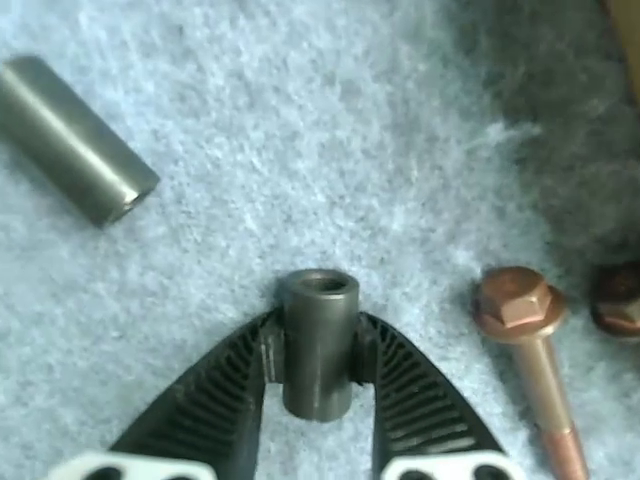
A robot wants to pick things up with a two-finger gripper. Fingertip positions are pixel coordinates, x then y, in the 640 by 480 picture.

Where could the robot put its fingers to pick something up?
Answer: [[484, 237], [528, 348]]

